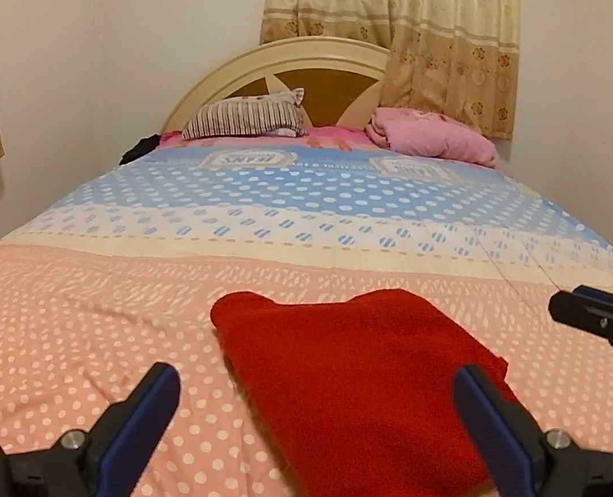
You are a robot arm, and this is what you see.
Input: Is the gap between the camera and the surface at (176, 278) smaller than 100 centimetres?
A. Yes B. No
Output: A. Yes
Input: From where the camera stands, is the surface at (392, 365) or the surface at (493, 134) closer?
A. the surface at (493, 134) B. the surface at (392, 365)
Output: B. the surface at (392, 365)
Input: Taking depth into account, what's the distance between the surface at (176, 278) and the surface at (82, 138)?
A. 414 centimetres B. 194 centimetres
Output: B. 194 centimetres
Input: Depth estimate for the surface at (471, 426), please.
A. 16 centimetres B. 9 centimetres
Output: B. 9 centimetres
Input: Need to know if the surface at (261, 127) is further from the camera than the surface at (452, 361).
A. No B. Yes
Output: B. Yes
